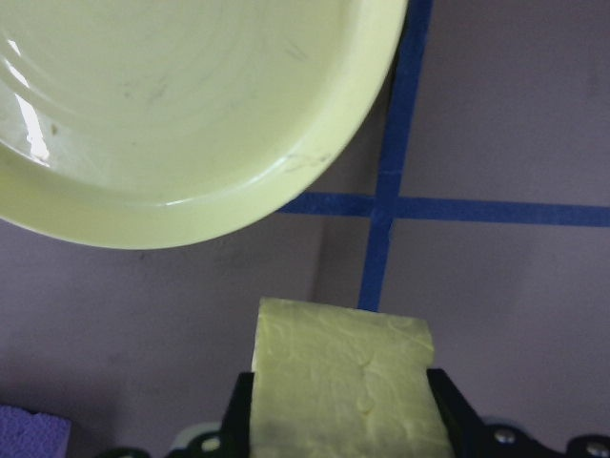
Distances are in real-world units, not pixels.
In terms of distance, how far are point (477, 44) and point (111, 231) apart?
15.4 cm

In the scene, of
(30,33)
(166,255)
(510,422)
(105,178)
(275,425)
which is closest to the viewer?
(275,425)

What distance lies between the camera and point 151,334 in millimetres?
214

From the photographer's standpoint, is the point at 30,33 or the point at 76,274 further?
the point at 76,274

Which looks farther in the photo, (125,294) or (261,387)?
(125,294)

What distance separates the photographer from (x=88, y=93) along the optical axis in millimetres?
160

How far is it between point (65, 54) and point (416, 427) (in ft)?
0.544

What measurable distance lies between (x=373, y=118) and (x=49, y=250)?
0.487 feet

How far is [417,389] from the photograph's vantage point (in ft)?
0.430

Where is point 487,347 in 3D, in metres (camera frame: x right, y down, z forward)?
(0.093, 0.062, 0.229)

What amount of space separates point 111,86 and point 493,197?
0.159 metres

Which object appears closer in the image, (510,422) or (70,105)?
(70,105)

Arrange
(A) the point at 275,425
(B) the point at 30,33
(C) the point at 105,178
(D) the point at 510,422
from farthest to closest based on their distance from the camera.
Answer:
(D) the point at 510,422, (C) the point at 105,178, (B) the point at 30,33, (A) the point at 275,425

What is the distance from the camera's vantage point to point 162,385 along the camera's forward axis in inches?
9.03

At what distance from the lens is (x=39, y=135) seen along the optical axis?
164mm

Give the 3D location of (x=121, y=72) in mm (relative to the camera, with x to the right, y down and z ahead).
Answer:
(-67, -56, 157)

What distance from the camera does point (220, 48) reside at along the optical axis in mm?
154

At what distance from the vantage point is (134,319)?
20.9 cm

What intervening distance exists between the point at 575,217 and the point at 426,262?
0.224ft

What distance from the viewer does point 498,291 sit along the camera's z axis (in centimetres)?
21.3

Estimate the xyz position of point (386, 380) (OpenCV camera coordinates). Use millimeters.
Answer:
(23, 45, 132)

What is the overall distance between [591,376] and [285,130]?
218 mm

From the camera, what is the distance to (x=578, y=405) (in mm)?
253
